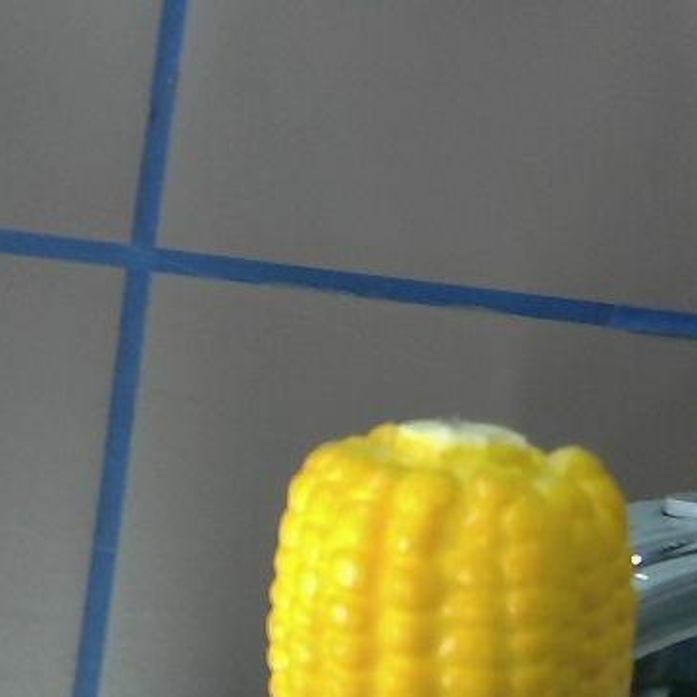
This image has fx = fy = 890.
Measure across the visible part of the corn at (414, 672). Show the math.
True size ≈ 5.0 cm
Opposite edges: (270, 672), (628, 672)
Size in the image = 628 − 270 = 358 px
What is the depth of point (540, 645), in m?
0.111
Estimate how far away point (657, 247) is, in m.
0.367
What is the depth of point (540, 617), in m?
0.110
